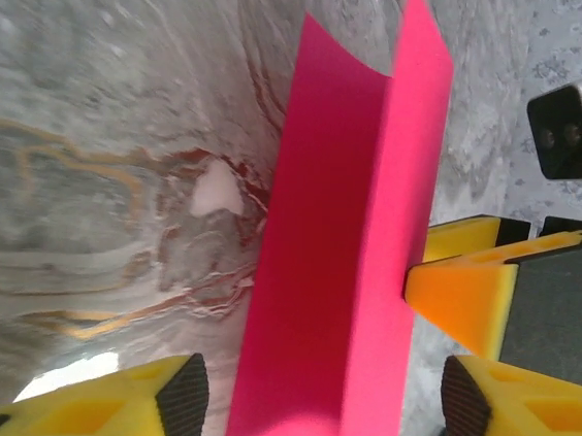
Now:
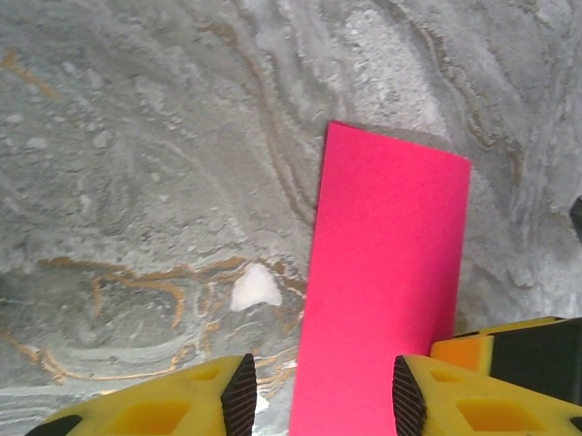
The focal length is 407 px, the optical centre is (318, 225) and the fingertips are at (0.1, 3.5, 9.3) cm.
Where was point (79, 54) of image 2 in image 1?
out of view
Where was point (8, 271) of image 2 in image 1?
out of view
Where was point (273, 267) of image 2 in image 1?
[237, 168]
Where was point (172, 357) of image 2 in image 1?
[124, 268]
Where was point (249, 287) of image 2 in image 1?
[211, 188]
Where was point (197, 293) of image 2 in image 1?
[155, 188]
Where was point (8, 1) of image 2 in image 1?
out of view
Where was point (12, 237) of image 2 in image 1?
out of view
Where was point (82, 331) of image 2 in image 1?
[3, 225]
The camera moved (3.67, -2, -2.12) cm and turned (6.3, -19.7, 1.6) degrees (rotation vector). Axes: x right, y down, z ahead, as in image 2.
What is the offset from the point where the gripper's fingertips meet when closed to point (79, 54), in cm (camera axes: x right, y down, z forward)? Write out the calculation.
Match in image 1: out of view, so can't triangulate
Depth: about 11.2 cm
Right of the camera: about -6.7 cm
Down from the camera: about -4.8 cm
Offset = (right, down, depth) - fingertips = (-6.7, -4.8, 11.2) - (0.1, 3.5, 9.3) = (-6.8, -8.3, 1.9) cm
If I closed now, would that point be between the fingertips? no
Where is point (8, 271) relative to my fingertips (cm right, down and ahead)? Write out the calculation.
Match in image 1: out of view, so can't triangulate
Depth: about 10.6 cm
Right of the camera = (x - centre x) * depth / focal length = (8 - 318) * 10.6 / 407 = -8.1 cm
Down from the camera = (y - centre y) * depth / focal length = (271 - 225) * 10.6 / 407 = 1.2 cm
Offset = (right, down, depth) - fingertips = (-8.1, 1.2, 10.6) - (0.1, 3.5, 9.3) = (-8.2, -2.3, 1.3) cm
If I closed now, would that point be between the fingertips? no
